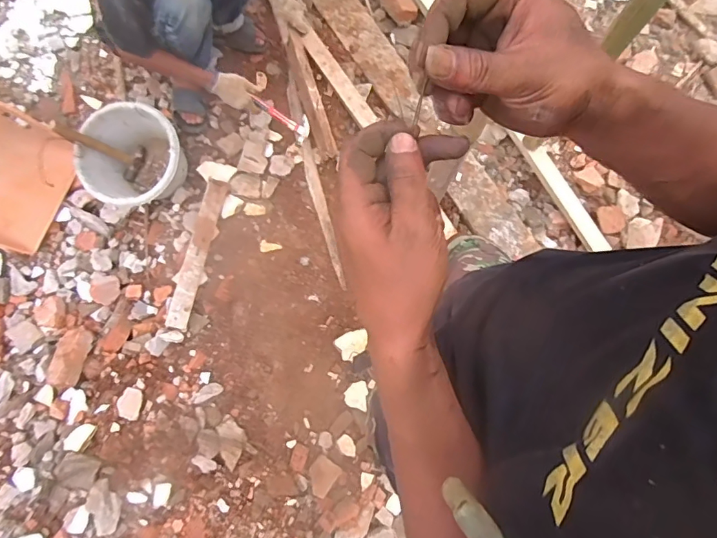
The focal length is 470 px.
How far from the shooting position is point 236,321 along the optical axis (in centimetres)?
142.1

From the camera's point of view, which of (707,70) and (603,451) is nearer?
(603,451)

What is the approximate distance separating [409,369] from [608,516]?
12.2 centimetres

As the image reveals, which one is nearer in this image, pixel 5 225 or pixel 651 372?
pixel 651 372

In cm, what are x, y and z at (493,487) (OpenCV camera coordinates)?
(8.3, 13.4, 28.8)

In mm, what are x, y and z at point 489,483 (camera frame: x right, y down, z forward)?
(83, 135, 295)

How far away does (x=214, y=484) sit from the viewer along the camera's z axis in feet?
4.154

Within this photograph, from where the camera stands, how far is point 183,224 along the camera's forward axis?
147.8 cm

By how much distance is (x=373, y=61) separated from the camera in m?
1.684

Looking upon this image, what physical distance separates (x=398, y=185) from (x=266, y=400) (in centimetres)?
121.3

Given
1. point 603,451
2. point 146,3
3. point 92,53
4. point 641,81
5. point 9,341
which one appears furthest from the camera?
point 92,53

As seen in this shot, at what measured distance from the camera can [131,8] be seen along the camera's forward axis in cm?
114.3

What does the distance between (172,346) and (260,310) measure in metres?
0.271

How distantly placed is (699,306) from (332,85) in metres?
1.586

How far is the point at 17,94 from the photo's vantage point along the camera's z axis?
1.581 meters

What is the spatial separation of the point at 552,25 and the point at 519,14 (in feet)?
0.061

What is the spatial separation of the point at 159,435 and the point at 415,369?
47.85 inches

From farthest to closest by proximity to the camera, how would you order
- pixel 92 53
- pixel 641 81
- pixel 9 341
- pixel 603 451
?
1. pixel 92 53
2. pixel 9 341
3. pixel 641 81
4. pixel 603 451

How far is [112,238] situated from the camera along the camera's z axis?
1.541 meters

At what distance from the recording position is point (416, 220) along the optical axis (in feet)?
0.858

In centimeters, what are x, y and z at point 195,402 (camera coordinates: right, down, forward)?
(-46.1, 37.7, 132.2)

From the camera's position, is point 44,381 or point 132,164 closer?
point 44,381

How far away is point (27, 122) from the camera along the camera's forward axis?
4.923ft
